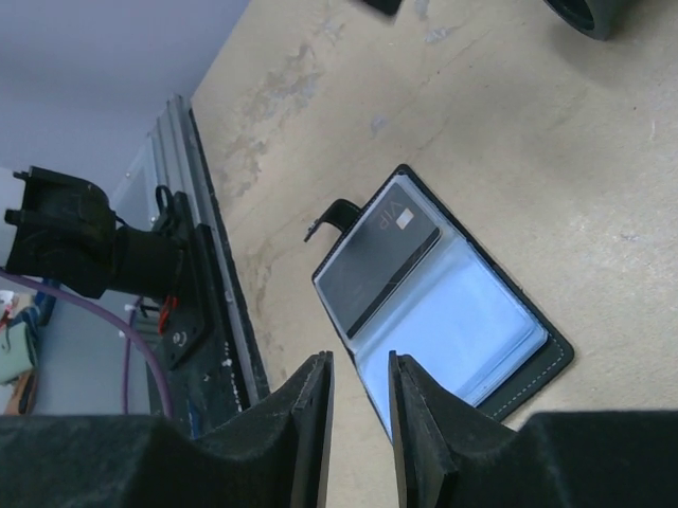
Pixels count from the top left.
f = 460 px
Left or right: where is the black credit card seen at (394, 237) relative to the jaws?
right

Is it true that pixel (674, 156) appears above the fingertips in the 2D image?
yes

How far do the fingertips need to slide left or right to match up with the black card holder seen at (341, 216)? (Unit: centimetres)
left by 1.5cm

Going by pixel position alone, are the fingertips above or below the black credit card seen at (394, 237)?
below

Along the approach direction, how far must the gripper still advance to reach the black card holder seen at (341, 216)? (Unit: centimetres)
15.0cm

